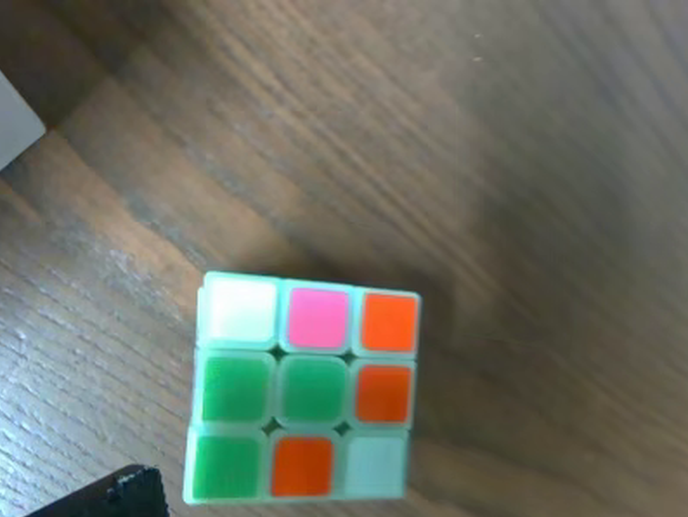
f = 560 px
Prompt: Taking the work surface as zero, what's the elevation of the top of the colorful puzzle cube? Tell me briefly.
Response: It reaches 2.2 inches.

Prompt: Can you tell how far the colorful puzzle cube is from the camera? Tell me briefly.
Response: Roughly 5.7 inches from the viewpoint.

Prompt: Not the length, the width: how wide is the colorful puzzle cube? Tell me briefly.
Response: Somewhere near 2.2 inches.

